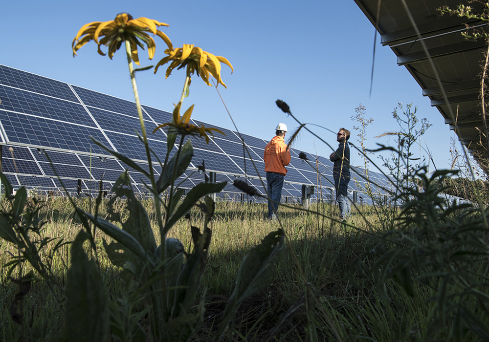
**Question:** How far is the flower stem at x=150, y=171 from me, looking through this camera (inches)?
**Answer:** around 15.6 inches

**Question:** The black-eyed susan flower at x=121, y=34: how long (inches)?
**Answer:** around 3.2 inches

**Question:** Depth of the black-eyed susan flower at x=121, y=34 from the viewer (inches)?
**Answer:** around 15.7 inches

